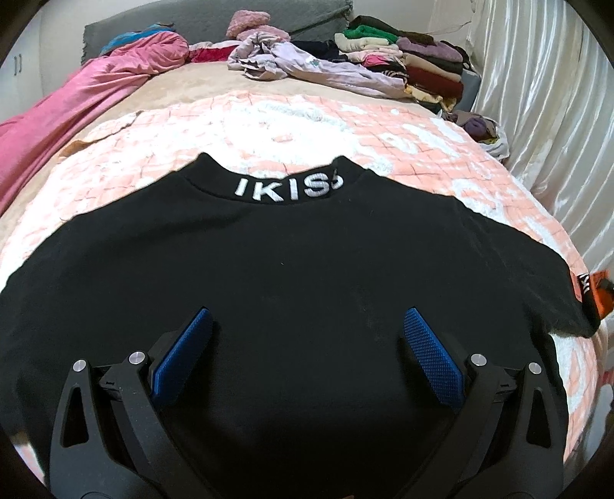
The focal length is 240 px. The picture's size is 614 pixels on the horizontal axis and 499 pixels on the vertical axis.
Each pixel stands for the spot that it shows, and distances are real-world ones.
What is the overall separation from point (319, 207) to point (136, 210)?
141 millimetres

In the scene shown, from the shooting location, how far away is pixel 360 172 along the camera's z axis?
0.695 feet

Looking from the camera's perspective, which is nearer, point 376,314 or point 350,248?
point 376,314

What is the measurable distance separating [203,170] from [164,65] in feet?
4.023

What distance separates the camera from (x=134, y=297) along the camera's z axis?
108 millimetres

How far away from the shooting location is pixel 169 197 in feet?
0.502

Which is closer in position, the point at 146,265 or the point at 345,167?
the point at 146,265

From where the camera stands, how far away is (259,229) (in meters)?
0.157

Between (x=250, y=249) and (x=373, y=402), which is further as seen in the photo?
(x=250, y=249)

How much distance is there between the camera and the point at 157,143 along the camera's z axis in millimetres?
253

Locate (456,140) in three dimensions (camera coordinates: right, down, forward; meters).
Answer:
(0.366, -0.255, 0.452)

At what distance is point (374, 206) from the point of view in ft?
0.624

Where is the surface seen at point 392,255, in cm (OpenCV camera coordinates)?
(6.0, 0.7, 16.0)

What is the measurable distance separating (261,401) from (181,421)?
0.141ft

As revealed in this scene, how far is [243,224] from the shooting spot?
0.157 metres

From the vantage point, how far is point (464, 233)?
18.6 centimetres

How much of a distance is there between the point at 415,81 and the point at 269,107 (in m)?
1.483

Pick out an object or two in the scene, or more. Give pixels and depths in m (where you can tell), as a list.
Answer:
- pink sheet (77, 103)
- crumpled lilac garment (307, 65): 0.599 m
- black sweatshirt (292, 268): 0.142 m
- orange cuff (597, 294)
